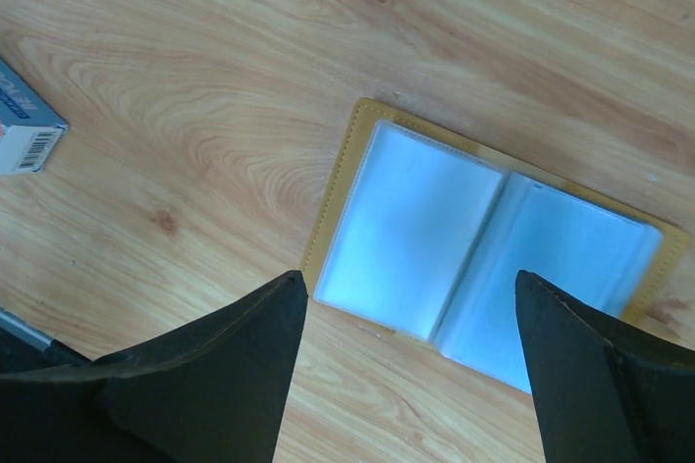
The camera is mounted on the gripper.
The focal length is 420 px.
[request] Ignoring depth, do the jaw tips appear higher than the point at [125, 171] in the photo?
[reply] no
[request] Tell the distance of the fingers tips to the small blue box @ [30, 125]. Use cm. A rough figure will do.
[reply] 22 cm
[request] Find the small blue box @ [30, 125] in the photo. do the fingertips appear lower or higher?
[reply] lower
